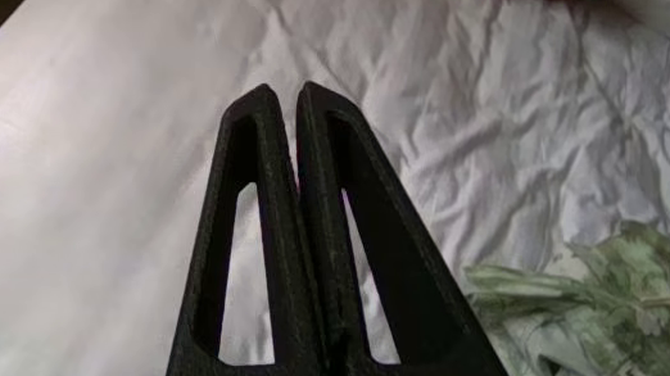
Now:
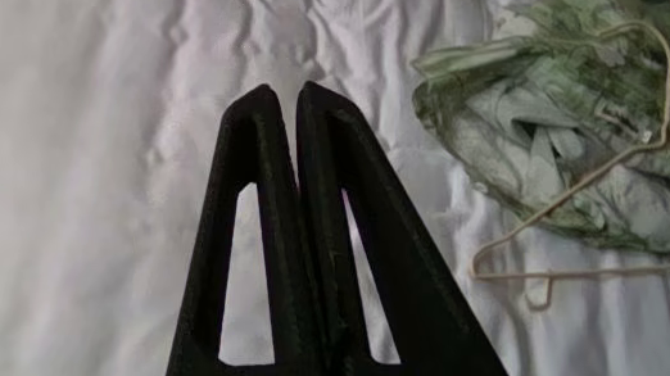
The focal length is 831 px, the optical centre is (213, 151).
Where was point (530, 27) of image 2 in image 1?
[582, 272]
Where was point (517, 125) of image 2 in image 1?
[543, 360]
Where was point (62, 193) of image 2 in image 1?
[123, 294]
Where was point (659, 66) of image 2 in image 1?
out of view
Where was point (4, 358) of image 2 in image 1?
out of view
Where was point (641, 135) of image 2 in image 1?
out of view
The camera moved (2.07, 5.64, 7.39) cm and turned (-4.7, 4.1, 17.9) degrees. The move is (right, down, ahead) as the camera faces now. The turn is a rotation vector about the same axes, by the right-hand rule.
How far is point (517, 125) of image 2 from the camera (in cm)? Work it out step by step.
Match in image 1: (543, 360)
Lens distortion: small
Corrected for the turn = (543, 360) rotated by (4.7, -4.1, -17.9) degrees = (509, 188)
Parallax in y = 188 - 125 = 63 px
Pixels from centre = 188 - 151 = 37 px
Depth = (focal length × move down - pixels from centre × move ahead) / parallax = (831 × 5.64 - 37 × 7.39) / 63 = (4686.84 - 273.43) / 63 = 4413.41 / 63 = 70.1 cm
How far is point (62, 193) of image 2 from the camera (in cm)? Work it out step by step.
Match in image 1: (123, 294)
Lens distortion: small
Corrected for the turn = (123, 294) rotated by (4.7, -4.1, -17.9) degrees = (102, 256)
Parallax in y = 256 - 193 = 63 px
Pixels from centre = 256 - 151 = 105 px
Depth = (focal length × move down - pixels from centre × move ahead) / parallax = (831 × 5.64 - 105 × 7.39) / 63 = (4686.84 - 775.95) / 63 = 3910.89 / 63 = 62.1 cm
